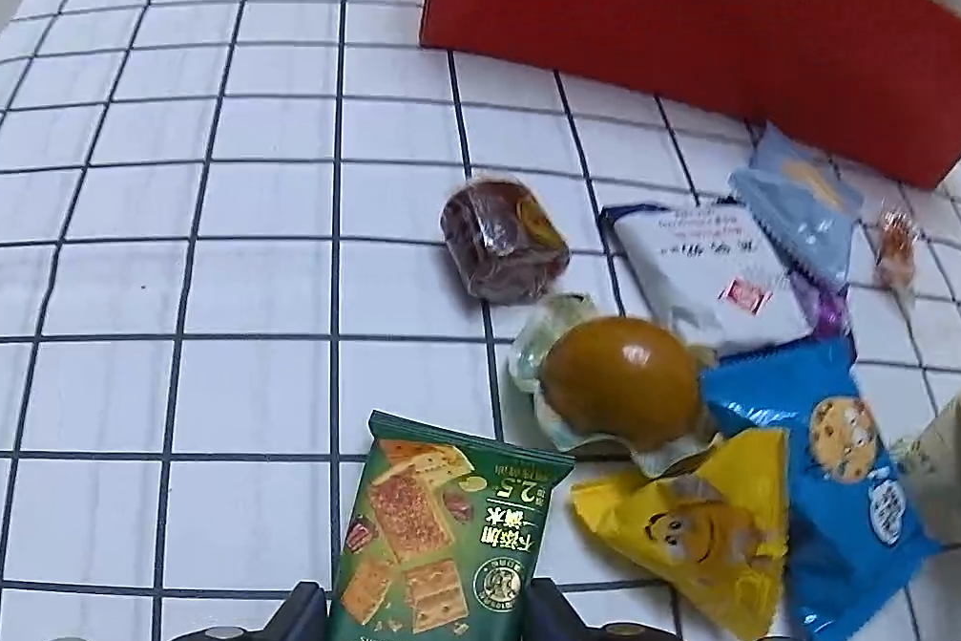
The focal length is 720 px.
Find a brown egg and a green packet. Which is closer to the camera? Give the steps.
Brown egg: at (619, 374), depth ≈ 18.9 cm
Green packet: at (423, 633), depth ≈ 15.1 cm
Compare the depths: 15.1 < 18.9
Closer: green packet
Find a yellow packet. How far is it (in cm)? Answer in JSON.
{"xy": [709, 530], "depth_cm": 17.1}
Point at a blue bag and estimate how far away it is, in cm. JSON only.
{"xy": [858, 539], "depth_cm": 17.6}
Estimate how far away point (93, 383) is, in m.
0.197
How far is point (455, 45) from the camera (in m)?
0.282
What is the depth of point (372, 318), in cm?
21.9
